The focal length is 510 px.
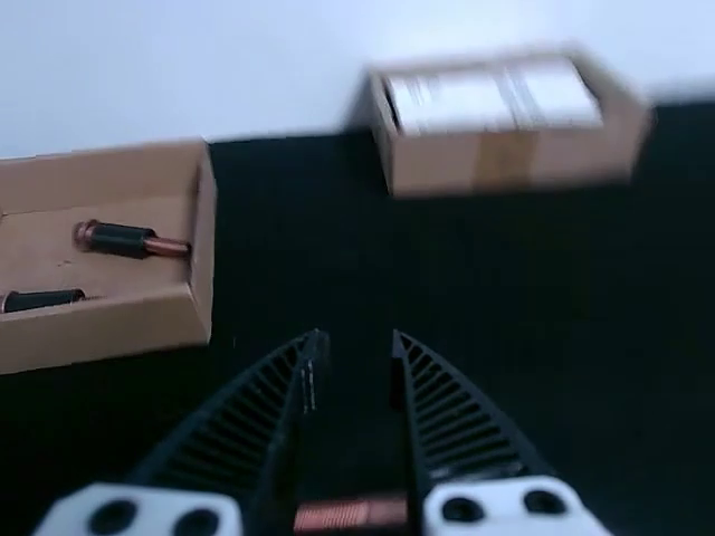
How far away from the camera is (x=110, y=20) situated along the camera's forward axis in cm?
34.8

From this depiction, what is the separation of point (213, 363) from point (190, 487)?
0.193m

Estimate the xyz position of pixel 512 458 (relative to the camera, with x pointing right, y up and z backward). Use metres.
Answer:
(0.027, -0.034, -0.087)

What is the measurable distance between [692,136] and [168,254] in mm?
403

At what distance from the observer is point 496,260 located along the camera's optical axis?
12.19 inches

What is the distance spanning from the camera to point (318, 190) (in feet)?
1.214

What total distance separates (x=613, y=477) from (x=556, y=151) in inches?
8.47

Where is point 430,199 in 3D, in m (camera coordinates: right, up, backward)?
(0.055, 0.043, -0.357)

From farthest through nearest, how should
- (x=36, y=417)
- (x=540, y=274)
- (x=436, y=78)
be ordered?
1. (x=436, y=78)
2. (x=540, y=274)
3. (x=36, y=417)

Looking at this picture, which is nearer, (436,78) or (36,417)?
(36,417)

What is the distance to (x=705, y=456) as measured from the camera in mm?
221

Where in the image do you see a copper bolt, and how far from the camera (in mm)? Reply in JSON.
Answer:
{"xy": [348, 513], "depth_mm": 211}

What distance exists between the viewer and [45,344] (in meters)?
0.253

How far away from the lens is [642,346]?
0.859 ft

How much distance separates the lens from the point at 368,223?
0.341 metres

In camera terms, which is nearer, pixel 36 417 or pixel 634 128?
pixel 36 417

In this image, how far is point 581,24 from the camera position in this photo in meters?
0.399

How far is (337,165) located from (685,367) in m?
0.258
